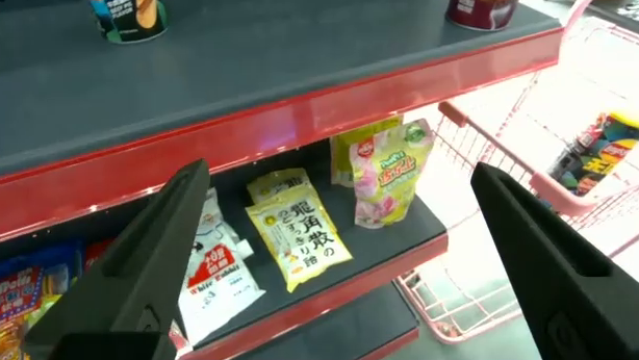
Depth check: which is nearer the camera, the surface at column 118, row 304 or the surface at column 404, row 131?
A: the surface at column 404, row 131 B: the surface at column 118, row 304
B: the surface at column 118, row 304

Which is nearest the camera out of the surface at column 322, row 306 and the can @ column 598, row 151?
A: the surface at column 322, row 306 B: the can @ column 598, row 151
B: the can @ column 598, row 151

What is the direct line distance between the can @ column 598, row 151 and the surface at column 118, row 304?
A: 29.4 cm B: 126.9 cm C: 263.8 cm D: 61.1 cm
D: 61.1 cm

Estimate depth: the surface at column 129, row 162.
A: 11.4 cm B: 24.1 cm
B: 24.1 cm

